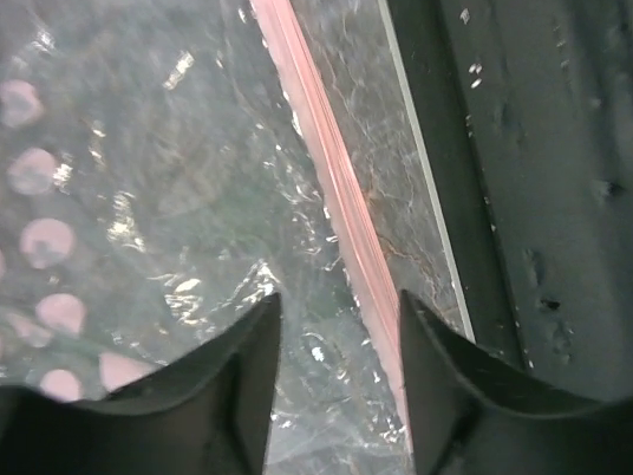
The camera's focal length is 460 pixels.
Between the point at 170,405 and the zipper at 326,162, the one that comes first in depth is the point at 170,405.
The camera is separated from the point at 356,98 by 0.197 m.
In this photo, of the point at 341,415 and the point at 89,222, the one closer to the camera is the point at 341,415.
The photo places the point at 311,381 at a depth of 0.234 m.
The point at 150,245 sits 0.256 m from the camera.
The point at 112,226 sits 0.263 m from the camera.
